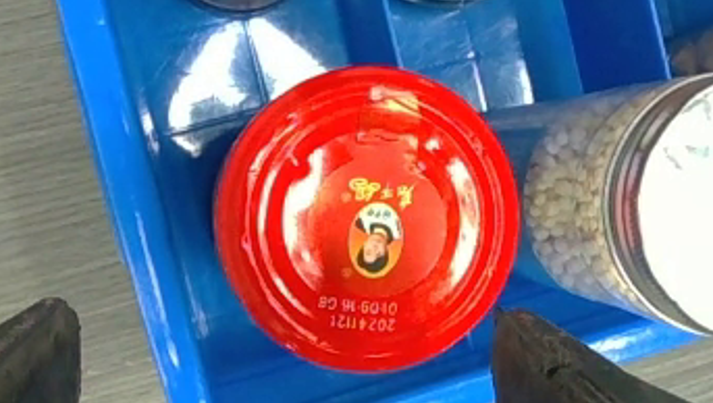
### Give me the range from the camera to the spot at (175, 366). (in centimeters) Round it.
24 centimeters

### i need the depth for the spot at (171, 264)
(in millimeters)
240 millimeters

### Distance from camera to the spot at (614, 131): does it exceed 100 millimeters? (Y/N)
Y

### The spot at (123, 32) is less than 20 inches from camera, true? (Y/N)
Y

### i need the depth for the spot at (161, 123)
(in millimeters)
316 millimeters

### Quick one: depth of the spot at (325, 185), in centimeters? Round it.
19 centimeters

